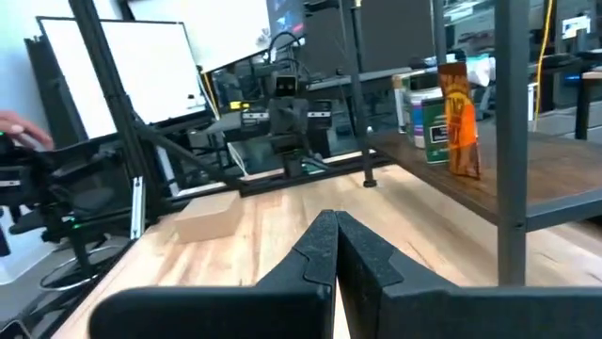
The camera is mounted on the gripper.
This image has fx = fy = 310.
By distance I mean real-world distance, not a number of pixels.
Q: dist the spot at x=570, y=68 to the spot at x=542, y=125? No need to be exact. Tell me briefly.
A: They're about 71 cm apart.
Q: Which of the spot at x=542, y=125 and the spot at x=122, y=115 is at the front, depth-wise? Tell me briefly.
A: the spot at x=122, y=115
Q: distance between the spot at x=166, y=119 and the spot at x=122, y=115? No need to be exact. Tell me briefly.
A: They're about 285 cm apart.
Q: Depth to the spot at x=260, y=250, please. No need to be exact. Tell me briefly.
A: Around 49 cm.
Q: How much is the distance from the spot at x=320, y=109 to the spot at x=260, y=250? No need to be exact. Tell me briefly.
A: About 30 cm apart.
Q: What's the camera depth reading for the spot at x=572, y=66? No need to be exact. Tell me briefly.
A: About 235 cm.
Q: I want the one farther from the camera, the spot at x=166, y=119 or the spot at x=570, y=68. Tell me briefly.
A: The more distant is the spot at x=166, y=119.
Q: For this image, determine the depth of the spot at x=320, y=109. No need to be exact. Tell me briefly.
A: 61 cm, roughly.
